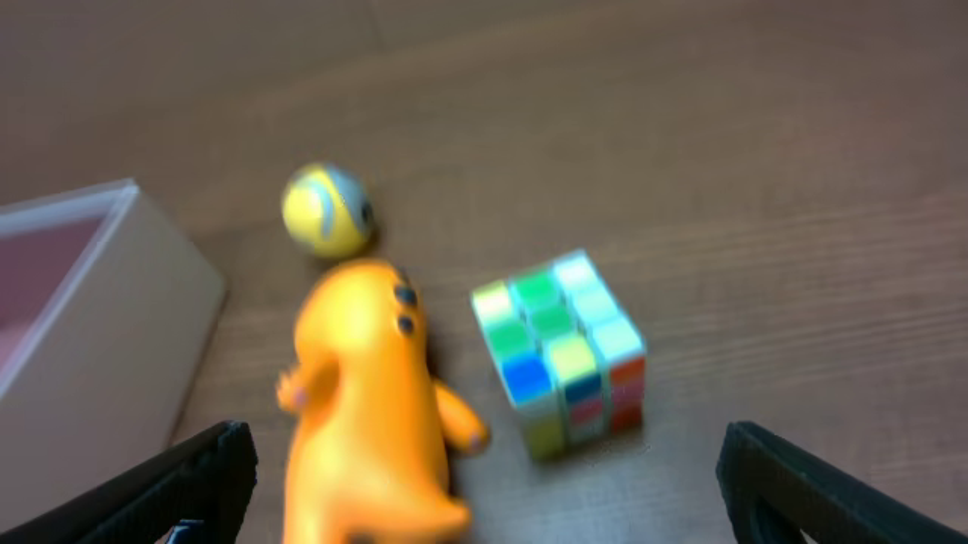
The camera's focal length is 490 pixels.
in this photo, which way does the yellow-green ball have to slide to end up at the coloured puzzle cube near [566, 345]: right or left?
right

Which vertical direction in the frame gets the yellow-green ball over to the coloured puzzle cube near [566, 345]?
down

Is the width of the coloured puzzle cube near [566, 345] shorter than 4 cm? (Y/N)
N

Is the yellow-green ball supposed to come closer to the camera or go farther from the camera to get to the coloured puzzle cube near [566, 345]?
closer

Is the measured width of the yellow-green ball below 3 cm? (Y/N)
N

